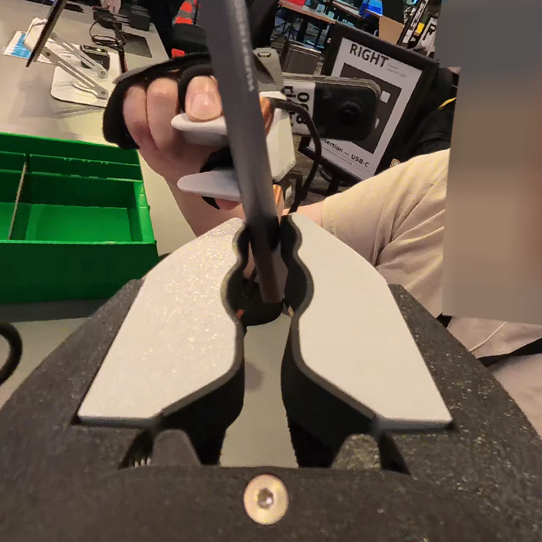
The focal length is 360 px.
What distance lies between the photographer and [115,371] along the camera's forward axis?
2.85 inches

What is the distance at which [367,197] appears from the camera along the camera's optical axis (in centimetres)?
44.3

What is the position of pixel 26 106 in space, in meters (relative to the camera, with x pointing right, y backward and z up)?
(-0.532, -0.763, 0.363)

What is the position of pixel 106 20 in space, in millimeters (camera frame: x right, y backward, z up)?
(-630, -1315, 966)

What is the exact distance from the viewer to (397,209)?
0.426m

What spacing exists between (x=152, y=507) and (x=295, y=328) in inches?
1.66

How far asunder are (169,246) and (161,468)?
513mm

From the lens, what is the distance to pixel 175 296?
0.090 metres

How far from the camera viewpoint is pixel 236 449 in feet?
1.221

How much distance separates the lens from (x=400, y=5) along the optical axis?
2521 millimetres

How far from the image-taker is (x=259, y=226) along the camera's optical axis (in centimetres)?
12.3

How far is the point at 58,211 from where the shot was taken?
52.1 centimetres

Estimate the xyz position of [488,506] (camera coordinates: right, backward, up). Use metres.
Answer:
(0.031, -0.055, -0.033)

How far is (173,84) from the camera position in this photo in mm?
210

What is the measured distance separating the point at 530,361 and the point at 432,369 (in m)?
0.326

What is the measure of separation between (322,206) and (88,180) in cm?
34.0
